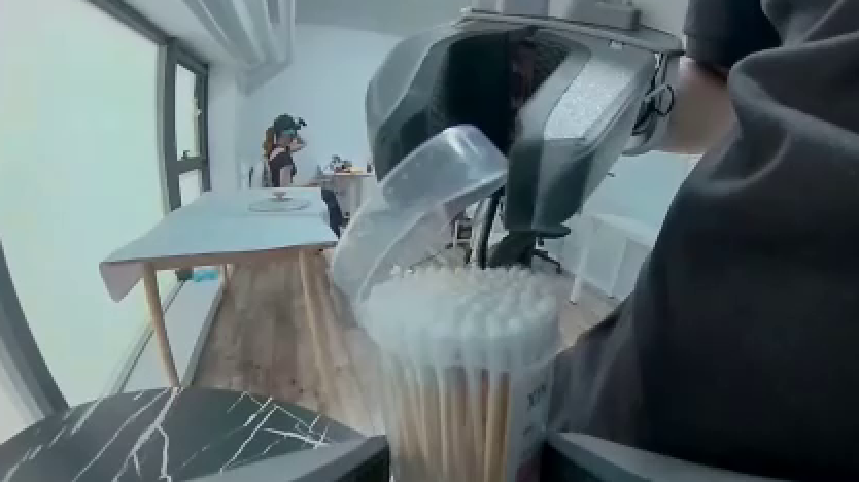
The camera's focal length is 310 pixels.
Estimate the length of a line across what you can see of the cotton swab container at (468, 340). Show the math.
Physical size ≈ 4.1 cm
Edge pixels: (382, 402), (546, 402)
Size in the image = 546 - 382 = 164 px
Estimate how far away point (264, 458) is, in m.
0.321
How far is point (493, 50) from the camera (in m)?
0.112
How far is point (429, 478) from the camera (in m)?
0.076
